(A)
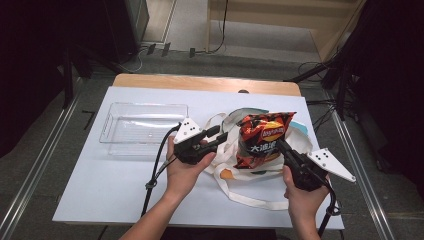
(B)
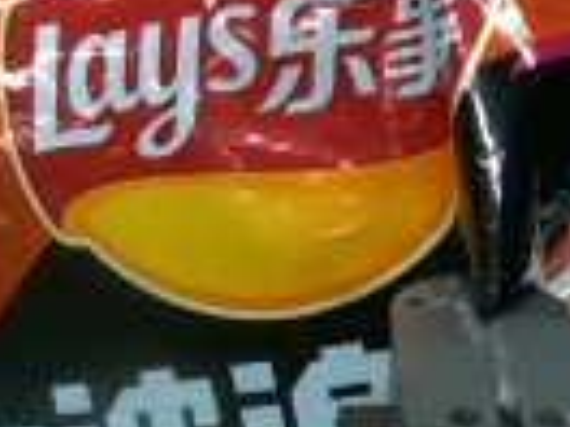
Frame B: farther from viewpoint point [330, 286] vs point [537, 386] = Point [330, 286]
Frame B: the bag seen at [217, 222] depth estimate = 12 cm
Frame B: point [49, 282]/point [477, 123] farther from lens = Point [49, 282]
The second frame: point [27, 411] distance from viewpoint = 13 cm
